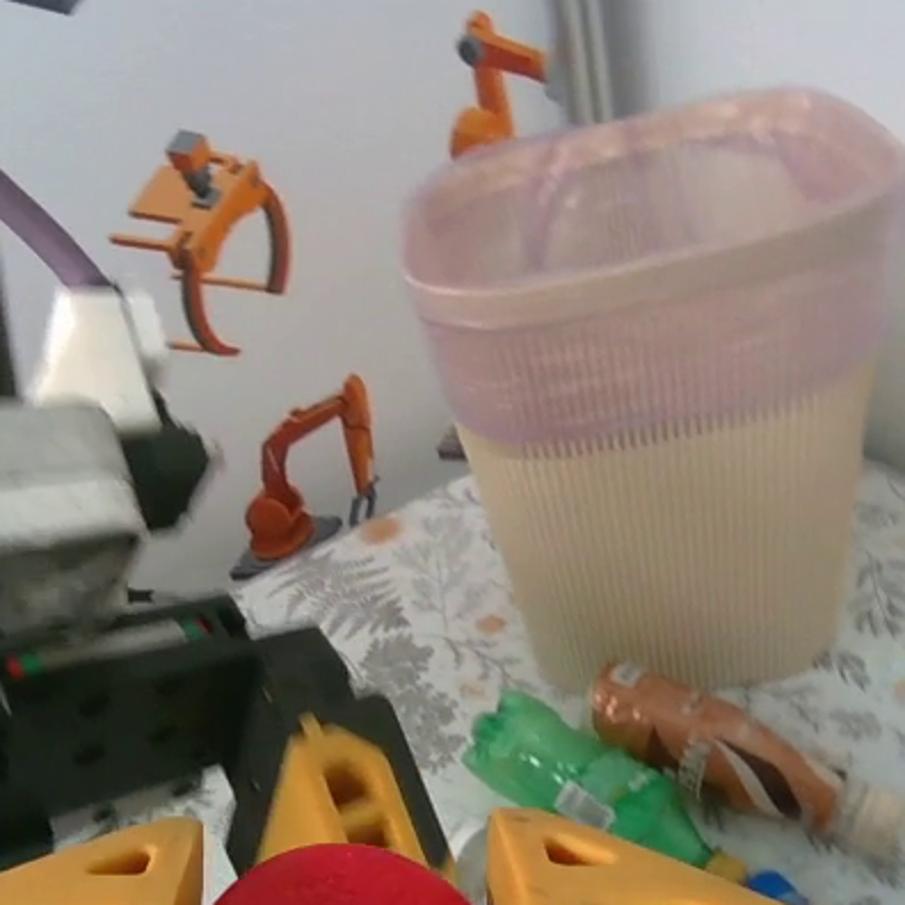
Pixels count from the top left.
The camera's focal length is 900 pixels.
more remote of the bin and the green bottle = The green bottle.
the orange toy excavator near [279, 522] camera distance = 89.6 cm.
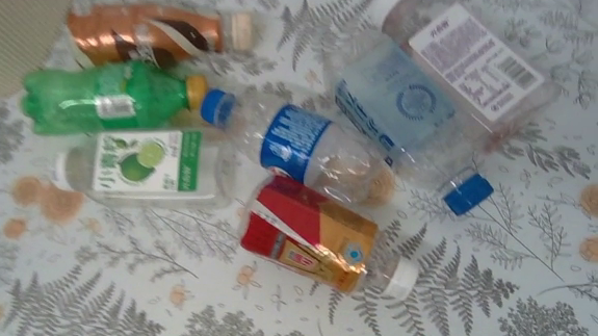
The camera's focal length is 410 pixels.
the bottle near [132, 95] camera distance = 34.5 cm.
